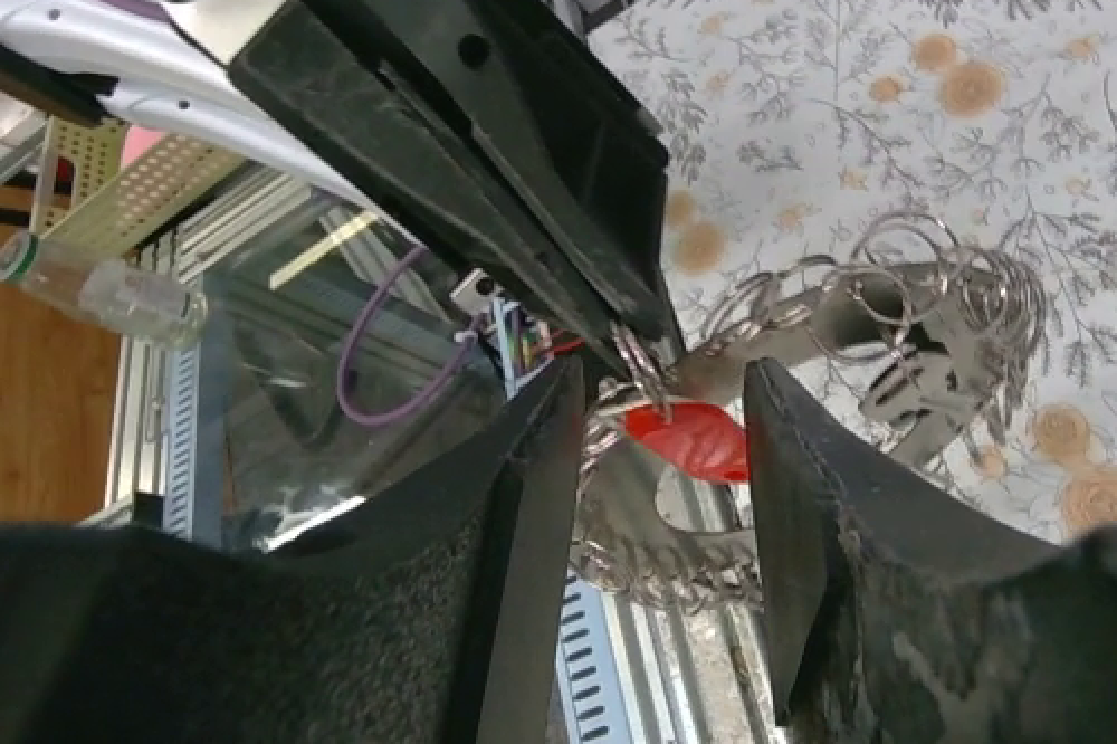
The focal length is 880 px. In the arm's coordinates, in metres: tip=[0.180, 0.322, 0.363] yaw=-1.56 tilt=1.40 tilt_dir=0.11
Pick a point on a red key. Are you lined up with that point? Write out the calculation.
Red key: at (698, 441)
Going straight down, the gripper lands at: (1020, 608)
Gap right in the picture: about -0.013 m
Gap up in the picture: about 0.000 m
Picture right, in the arm's axes = (cos(yaw), sin(yaw)) = (cos(-1.56), sin(-1.56)) = (0.011, -1.000)
Picture up, in the arm's axes = (-sin(yaw), cos(yaw)) = (1.000, 0.011)
Move = gap right * picture right + gap up * picture up = -0.013 * (0.011, -1.000) + 0.000 * (1.000, 0.011) = (0.000, 0.013) m
Target = tip + move = (0.180, 0.322) + (0.000, 0.013) = (0.180, 0.335) m
Distance to move = sqrt(0.000^2 + 0.013^2) = 0.013 m
Lined up (within 0.02 m)? 0.013 < 0.02, so yes
